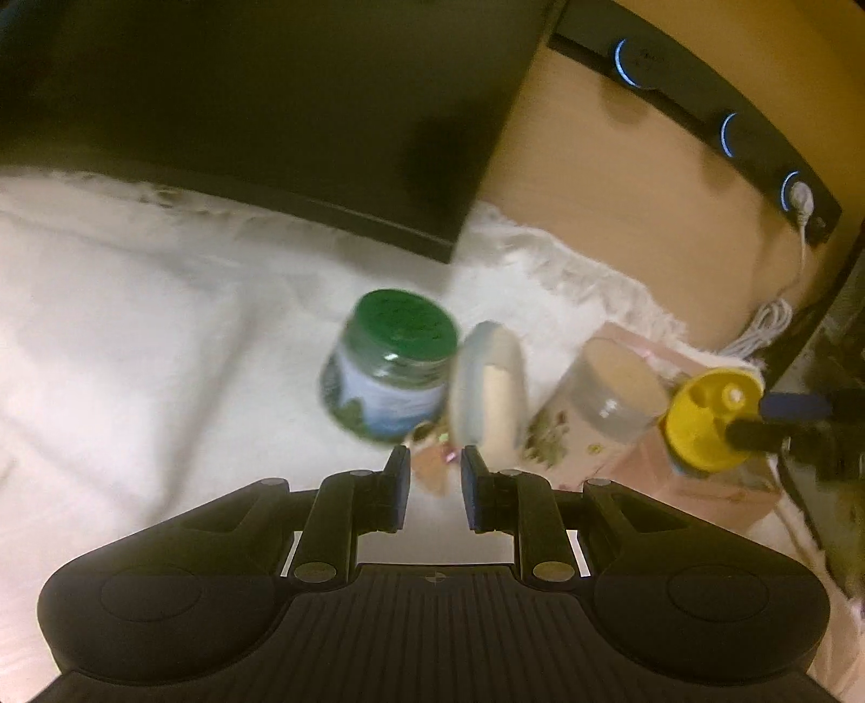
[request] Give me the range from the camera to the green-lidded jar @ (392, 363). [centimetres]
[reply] Maybe 21.4cm.
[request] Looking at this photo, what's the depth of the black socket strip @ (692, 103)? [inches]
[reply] Approximately 12.2in.
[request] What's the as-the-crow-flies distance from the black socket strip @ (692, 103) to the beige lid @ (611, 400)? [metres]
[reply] Roughly 0.356m.
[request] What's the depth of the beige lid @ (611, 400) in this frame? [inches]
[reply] Roughly 9.0in.
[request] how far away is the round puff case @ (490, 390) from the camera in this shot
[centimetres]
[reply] The depth is 21.7cm.
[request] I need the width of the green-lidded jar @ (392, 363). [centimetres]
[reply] My estimate is 7.1cm.
